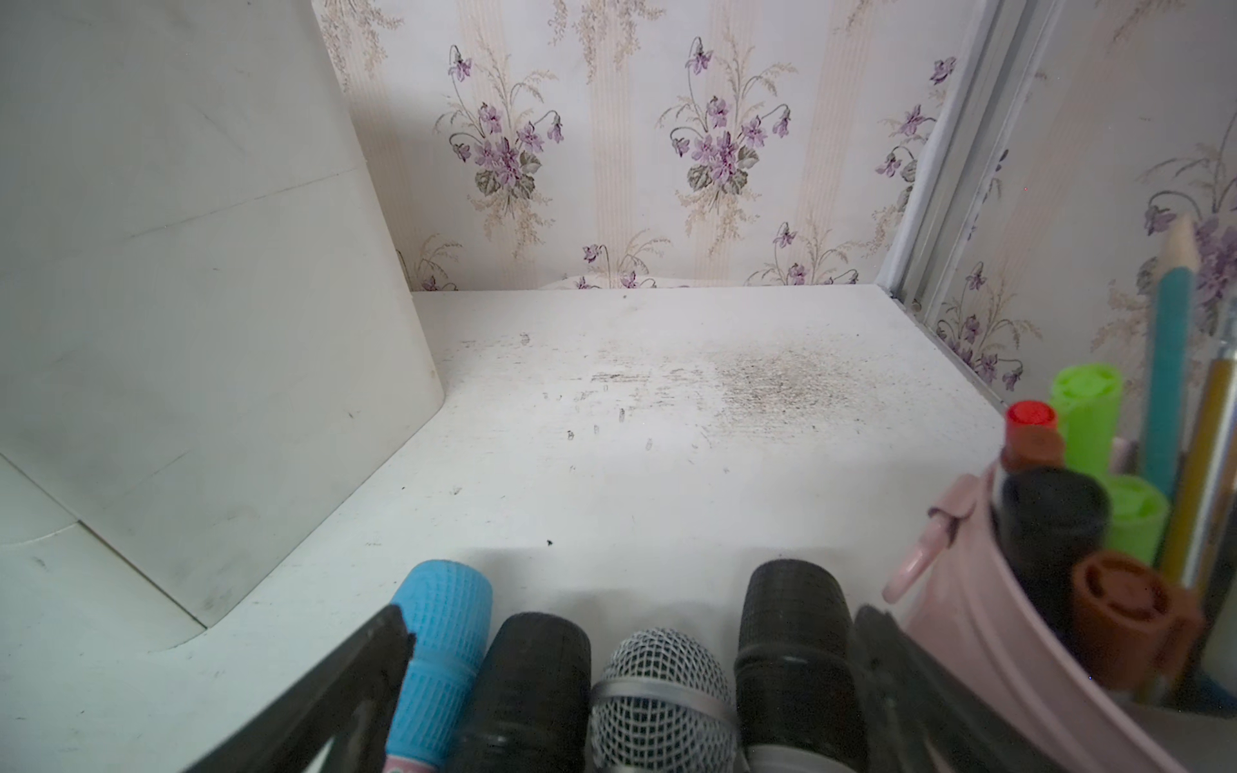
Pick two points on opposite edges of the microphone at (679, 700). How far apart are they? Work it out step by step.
True size ≈ 4.7 cm
Endpoints: (591, 700), (732, 700)
Apparent size = 732 - 591 = 141 px
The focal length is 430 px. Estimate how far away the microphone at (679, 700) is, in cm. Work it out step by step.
Distance = focal length * true size / apparent size = 430 * 4.7 / 141 = 14.3 cm
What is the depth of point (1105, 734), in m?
0.08
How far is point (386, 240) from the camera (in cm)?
25.6
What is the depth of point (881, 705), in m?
0.08
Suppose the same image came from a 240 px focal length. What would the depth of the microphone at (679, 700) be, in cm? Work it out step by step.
Distance = focal length * true size / apparent size = 240 * 4.7 / 141 = 8.0 cm
